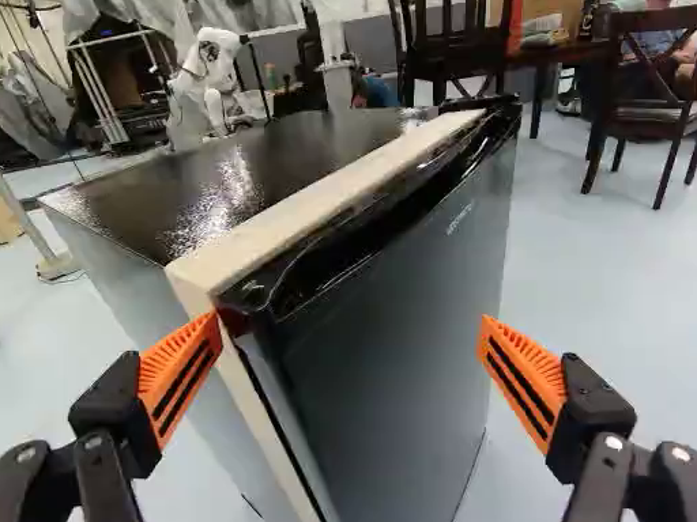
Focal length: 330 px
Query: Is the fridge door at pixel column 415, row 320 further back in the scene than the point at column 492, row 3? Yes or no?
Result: No
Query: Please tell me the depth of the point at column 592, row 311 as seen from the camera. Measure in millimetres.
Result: 1126 mm
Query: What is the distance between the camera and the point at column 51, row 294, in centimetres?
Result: 180.5 cm
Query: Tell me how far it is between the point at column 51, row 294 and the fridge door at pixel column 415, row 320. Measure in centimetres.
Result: 227.4 cm
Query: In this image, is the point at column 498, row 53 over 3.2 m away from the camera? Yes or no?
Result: No
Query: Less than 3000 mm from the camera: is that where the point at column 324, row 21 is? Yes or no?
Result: Yes
